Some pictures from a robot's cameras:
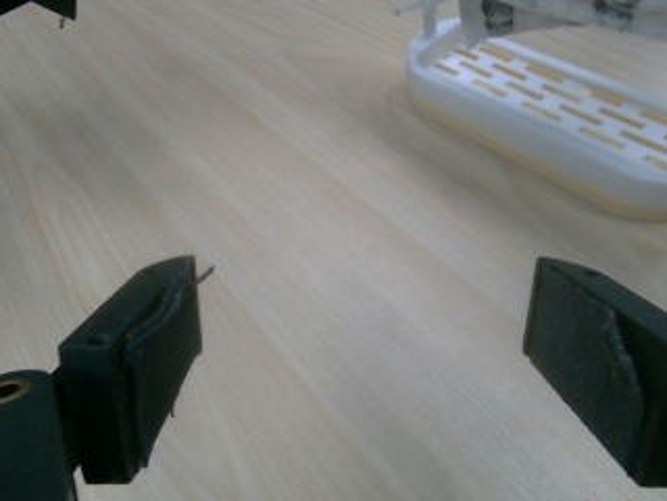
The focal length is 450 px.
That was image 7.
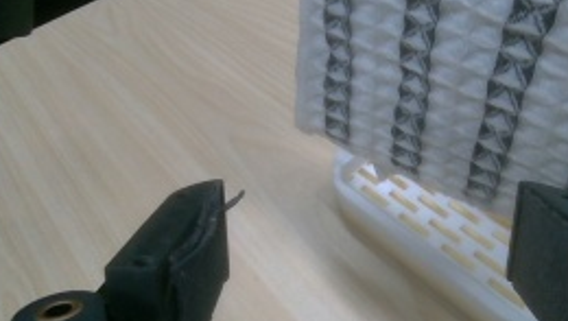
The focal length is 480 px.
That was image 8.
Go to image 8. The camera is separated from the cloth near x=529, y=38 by 14 cm.
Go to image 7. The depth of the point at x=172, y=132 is 28 cm.
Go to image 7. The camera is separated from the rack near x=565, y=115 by 23 cm.
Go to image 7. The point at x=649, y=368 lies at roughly 7 cm from the camera.
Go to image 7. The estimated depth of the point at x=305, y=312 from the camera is 20 cm.
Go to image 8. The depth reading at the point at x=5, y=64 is 48 cm.
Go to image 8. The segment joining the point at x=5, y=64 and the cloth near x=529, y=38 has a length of 48 cm.
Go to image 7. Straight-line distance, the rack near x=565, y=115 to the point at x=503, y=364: 13 cm.
